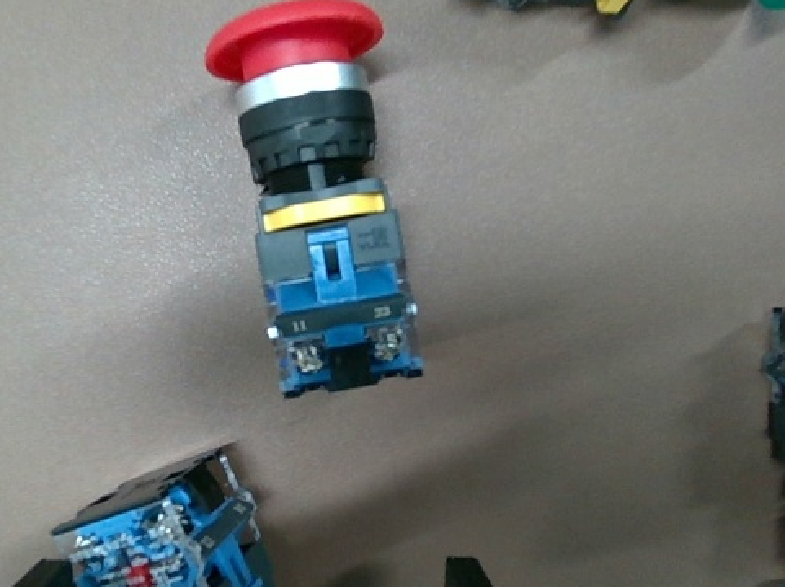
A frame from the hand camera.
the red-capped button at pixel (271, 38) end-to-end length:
0.036 meters.
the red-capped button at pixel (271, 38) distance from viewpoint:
0.124 meters.
